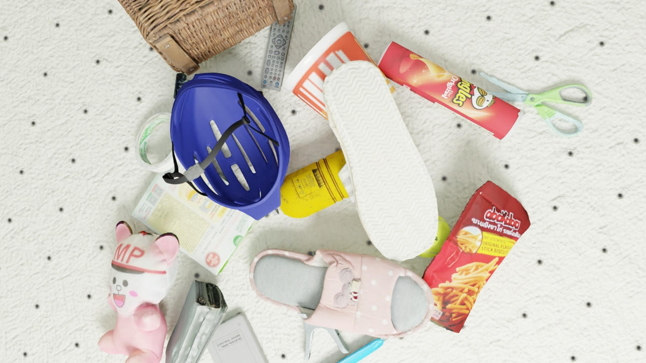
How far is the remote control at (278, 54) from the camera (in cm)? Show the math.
Opposite edges: (294, 7), (278, 90)
Physical size parallel to the image plane ≈ 13.1 cm
Size in the image = sqrt((294 - 278)^2 + (90 - 7)^2) = 85 px
Focal length ≈ 460 px
Distance from the camera = focal length * physical size / size in the image = 460 * 13.1 / 85 = 70.9 cm
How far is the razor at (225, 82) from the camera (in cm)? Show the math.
Opposite edges: (174, 93), (262, 91)
Physical size parallel to the image plane ≈ 13.8 cm
Size in the image = sqrt((262 - 174)^2 + (93 - 91)^2) = 88 px
Distance from the camera = focal length * physical size / size in the image = 460 * 13.8 / 88 = 72.1 cm
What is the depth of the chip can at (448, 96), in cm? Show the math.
Opposite edges: (382, 54), (513, 125)
Physical size parallel to the image plane ≈ 21.8 cm
Size in the image = sqrt((513 - 382)^2 + (125 - 54)^2) = 149 px
Distance from the camera = focal length * physical size / size in the image = 460 * 21.8 / 149 = 67.3 cm
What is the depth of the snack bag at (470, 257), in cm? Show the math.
Opposite edges: (514, 197), (432, 320)
Physical size parallel to the image plane ≈ 21.0 cm
Size in the image = sqrt((514 - 432)^2 + (320 - 197)^2) = 148 px
Distance from the camera = focal length * physical size / size in the image = 460 * 21.0 / 148 = 65.3 cm
